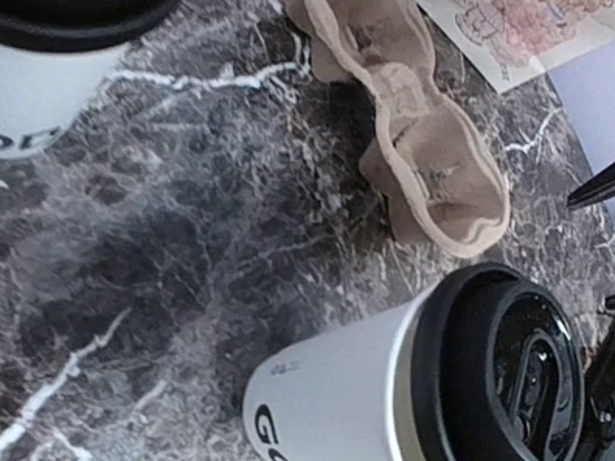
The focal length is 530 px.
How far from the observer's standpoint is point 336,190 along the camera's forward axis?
31.2 cm

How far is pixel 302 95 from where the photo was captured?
318mm

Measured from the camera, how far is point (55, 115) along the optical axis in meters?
0.179

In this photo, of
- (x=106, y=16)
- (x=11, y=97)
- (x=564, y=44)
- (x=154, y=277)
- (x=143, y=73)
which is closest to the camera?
(x=106, y=16)

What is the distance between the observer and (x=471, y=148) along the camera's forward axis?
1.110 feet

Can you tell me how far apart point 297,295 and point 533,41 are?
1.045 ft

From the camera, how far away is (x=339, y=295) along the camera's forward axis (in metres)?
0.292

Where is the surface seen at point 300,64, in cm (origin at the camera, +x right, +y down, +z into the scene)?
(-0.4, -10.5, 32.6)

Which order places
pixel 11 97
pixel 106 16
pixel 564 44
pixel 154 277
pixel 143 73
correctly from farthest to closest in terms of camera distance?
pixel 564 44, pixel 143 73, pixel 154 277, pixel 11 97, pixel 106 16

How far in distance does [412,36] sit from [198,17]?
144 millimetres

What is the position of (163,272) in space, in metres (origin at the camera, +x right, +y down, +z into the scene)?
(-0.065, 0.018, 0.234)

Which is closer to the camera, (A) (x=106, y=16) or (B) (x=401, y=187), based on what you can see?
(A) (x=106, y=16)

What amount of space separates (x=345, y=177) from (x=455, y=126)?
3.48 inches

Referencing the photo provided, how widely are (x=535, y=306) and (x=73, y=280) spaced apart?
18.0 cm

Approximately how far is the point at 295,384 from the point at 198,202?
0.342ft

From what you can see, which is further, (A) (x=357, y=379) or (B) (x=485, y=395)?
(A) (x=357, y=379)

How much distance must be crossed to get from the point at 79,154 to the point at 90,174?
1.1 centimetres

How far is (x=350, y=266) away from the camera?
0.990 feet

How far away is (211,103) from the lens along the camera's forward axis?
0.277m

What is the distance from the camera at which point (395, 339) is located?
0.514 feet

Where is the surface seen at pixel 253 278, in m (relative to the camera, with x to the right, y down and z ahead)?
(-0.026, 0.024, 0.262)

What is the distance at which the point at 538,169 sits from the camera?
485mm
